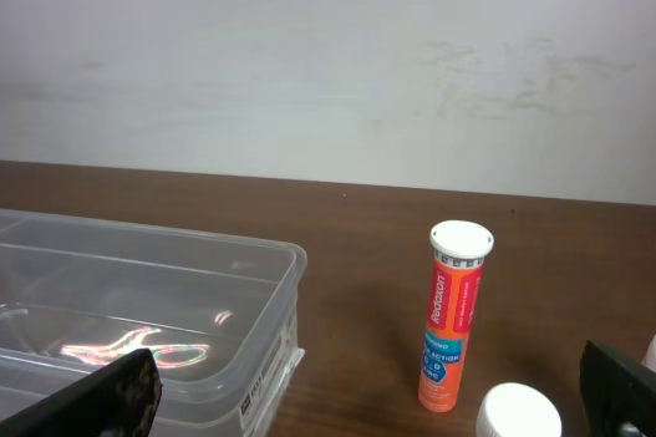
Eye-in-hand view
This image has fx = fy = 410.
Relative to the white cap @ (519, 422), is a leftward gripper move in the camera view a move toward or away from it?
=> Away from.
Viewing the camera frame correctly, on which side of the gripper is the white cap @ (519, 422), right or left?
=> Right.
